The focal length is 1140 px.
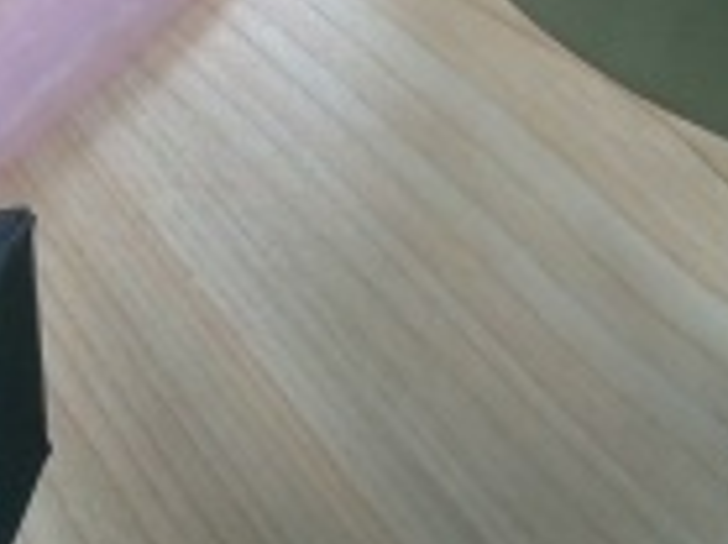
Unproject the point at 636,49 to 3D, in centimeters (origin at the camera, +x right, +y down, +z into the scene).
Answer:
(3.8, -3.2, 16.2)

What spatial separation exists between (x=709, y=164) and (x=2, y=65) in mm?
104

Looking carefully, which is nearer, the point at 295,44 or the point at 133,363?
the point at 133,363

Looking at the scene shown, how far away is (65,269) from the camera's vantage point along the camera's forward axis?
0.149 meters

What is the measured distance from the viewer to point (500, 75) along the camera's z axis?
0.556ft

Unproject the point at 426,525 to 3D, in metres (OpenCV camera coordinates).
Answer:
(0.007, 0.030, 0.136)

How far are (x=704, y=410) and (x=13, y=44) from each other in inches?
4.34

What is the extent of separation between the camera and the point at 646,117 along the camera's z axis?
16.7cm

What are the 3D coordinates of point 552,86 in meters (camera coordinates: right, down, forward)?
(0.028, -0.028, 0.169)

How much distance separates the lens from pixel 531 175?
16.1 centimetres

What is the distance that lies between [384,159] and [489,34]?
0.096 feet

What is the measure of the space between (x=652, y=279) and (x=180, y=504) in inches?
2.68

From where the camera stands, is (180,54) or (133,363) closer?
(133,363)

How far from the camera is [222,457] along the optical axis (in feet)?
0.454

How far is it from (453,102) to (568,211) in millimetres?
24

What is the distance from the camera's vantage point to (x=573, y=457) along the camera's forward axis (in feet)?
0.463

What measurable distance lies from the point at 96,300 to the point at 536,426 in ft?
0.191

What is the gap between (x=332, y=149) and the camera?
0.161 meters

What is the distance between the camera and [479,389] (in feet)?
0.475

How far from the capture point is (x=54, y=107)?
6.37 inches
